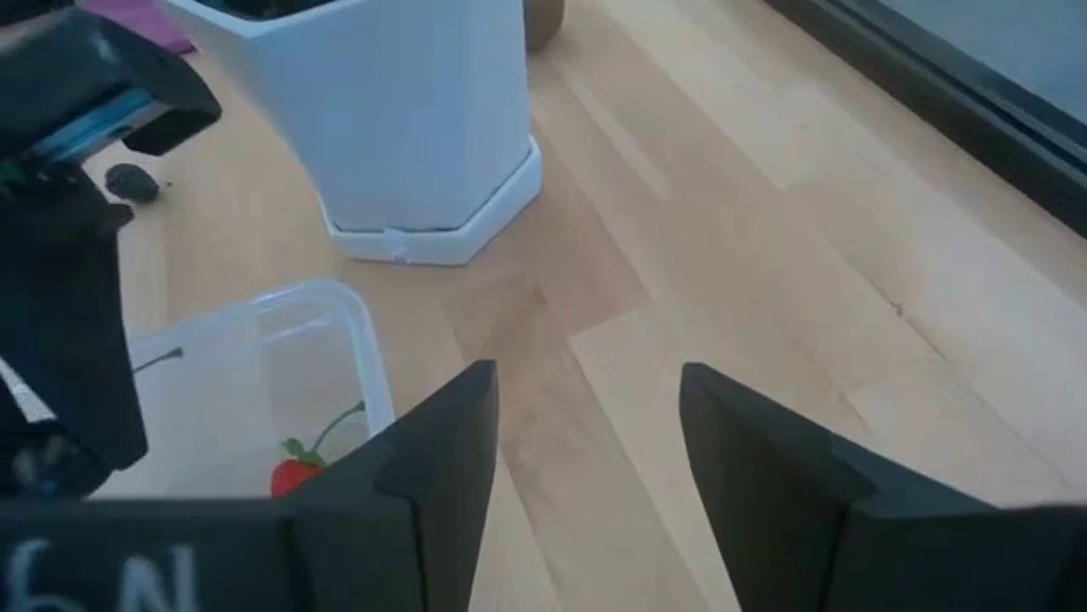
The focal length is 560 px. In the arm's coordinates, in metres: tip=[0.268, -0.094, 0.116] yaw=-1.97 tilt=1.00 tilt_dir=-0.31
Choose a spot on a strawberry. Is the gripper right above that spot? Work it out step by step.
Strawberry: at (303, 456)
Spot straight below the gripper: (614, 550)
Error right in the image ≈ -0.131 m
Error up in the image ≈ 0.039 m
Image right, in the arm's axes = (cos(yaw), sin(yaw)) = (cos(-1.97), sin(-1.97)) = (-0.389, -0.921)
Image up, in the arm's axes = (-sin(yaw), cos(yaw)) = (0.921, -0.389)
Move = error right * image right + error up * image up = -0.131 * (-0.389, -0.921) + 0.039 * (0.921, -0.389) = (0.087, 0.105) m
New position = tip + move = (0.268, -0.094) + (0.087, 0.105) = (0.355, 0.011) m
Length of the move = sqrt(0.087^2 + 0.105^2) = 0.136 m
Lined up (within 0.02 m)? 0.136 >= 0.02, so no
